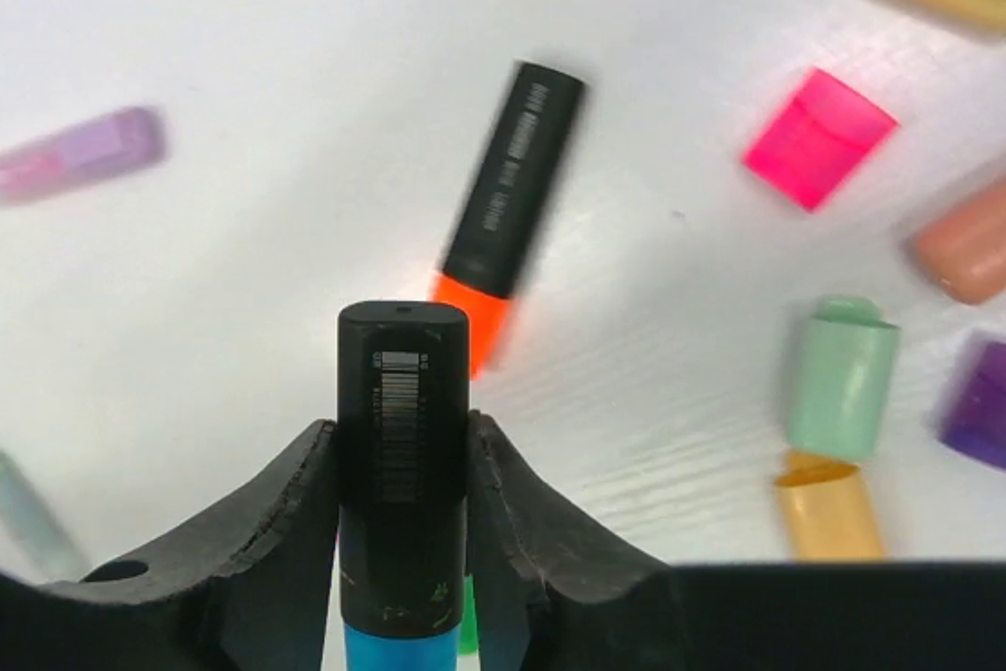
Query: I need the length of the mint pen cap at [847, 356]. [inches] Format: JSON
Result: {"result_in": 1.8}
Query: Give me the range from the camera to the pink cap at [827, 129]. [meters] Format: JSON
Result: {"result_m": 0.189}
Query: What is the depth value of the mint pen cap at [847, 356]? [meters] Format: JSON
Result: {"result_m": 0.195}
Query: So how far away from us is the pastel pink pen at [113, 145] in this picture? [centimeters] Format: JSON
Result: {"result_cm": 29.6}
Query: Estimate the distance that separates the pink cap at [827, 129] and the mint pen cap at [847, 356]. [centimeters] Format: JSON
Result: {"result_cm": 6.1}
